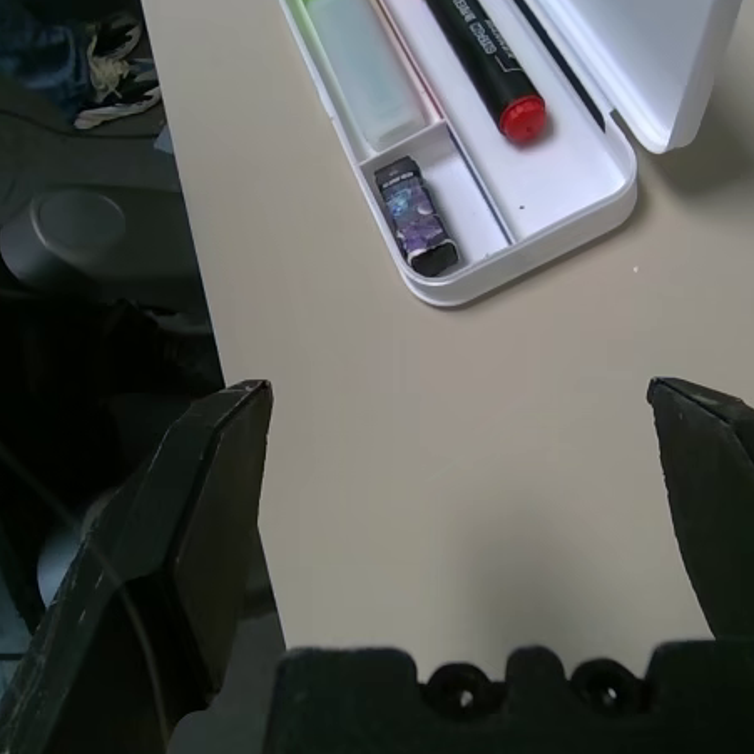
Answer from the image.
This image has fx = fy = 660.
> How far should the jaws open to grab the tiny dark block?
about 1.7 cm
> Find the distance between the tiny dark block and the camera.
about 22.8 cm
